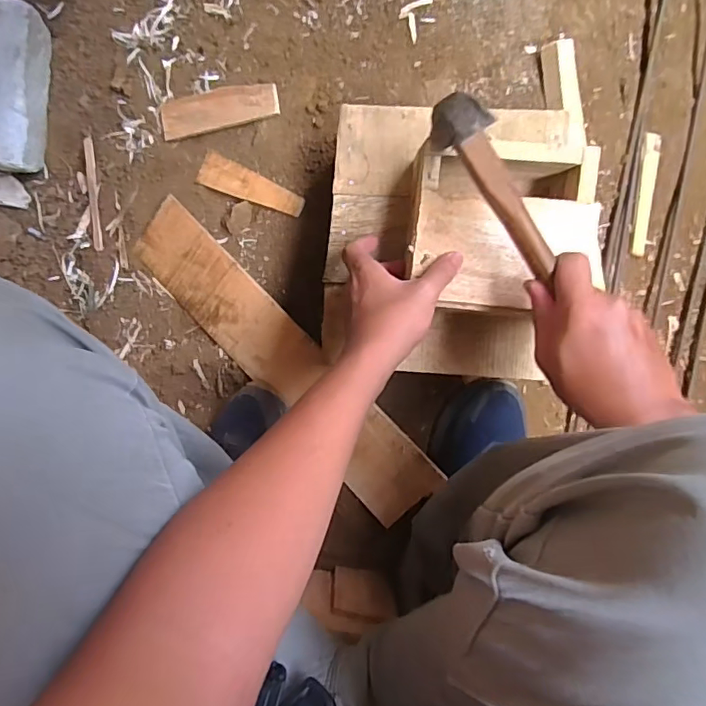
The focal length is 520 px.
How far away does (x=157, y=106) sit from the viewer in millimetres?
664

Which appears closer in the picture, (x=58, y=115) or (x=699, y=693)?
(x=699, y=693)

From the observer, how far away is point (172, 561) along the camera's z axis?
0.24 m

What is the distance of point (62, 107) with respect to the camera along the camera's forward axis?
681 mm

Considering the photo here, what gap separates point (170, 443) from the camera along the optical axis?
0.30 meters

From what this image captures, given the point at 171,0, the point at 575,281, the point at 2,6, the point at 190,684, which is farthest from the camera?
the point at 171,0

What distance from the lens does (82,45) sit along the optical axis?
683 mm

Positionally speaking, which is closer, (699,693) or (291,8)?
(699,693)

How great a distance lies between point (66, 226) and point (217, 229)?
213mm

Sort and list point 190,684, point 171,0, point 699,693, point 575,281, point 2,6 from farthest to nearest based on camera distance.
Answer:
point 171,0, point 2,6, point 575,281, point 190,684, point 699,693

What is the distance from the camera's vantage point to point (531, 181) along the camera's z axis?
0.55 metres

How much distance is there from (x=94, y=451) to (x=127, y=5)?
704 millimetres

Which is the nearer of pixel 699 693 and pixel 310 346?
pixel 699 693

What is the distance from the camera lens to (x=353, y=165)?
0.54 meters

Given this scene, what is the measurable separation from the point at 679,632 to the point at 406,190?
45.0 cm

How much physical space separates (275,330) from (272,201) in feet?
0.54

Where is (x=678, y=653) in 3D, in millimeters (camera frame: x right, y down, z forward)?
(101, 95, 170)

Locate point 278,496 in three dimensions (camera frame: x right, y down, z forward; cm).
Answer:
(-4.4, 8.2, 28.8)

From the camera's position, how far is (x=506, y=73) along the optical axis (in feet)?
2.08

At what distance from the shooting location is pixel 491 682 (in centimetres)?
24.1

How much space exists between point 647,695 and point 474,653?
9.2 cm

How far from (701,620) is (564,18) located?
693 millimetres

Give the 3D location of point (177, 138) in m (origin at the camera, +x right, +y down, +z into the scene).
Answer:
(-0.231, -0.277, 0.664)
